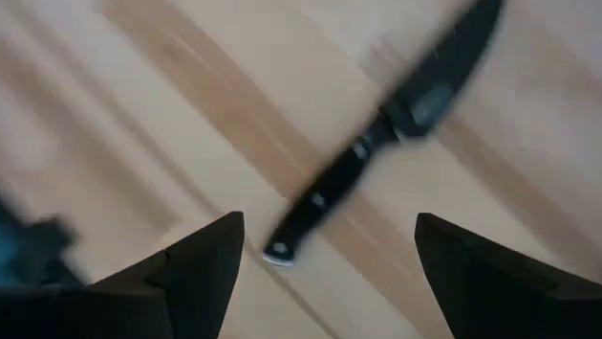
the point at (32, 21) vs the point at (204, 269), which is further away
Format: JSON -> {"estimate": "point at (32, 21)"}
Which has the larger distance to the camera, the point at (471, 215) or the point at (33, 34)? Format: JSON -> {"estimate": "point at (33, 34)"}
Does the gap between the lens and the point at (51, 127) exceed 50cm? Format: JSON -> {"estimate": false}
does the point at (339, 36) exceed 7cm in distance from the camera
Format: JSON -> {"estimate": true}
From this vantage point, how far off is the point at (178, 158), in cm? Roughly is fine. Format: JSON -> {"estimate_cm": 20}
